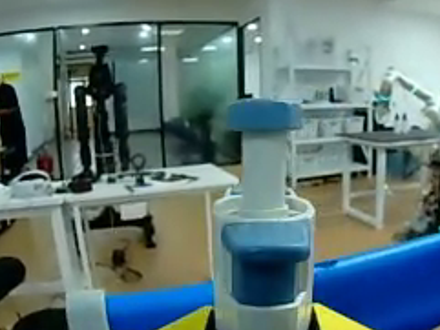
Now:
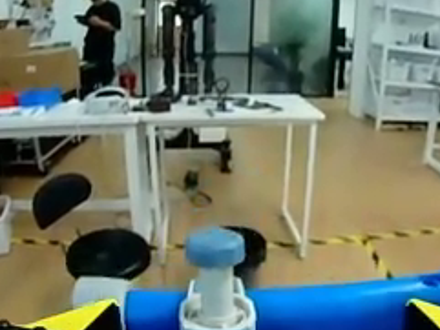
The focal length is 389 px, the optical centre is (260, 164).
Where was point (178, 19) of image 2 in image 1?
[89, 99]
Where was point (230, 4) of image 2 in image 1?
[139, 81]
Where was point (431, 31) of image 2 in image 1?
[336, 86]
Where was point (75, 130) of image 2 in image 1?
[3, 214]
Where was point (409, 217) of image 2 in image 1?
hidden
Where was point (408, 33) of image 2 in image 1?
[313, 91]
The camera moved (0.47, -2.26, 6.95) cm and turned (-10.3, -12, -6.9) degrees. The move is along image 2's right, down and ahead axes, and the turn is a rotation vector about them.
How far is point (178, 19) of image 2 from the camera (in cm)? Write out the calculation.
Same point in image 1: (89, 99)
Lens distortion: too large to triangulate
Depth by eye: about 282.4 cm
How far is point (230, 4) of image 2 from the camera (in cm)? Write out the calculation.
Same point in image 1: (139, 81)
Lens distortion: too large to triangulate
Depth by eye: about 538.5 cm
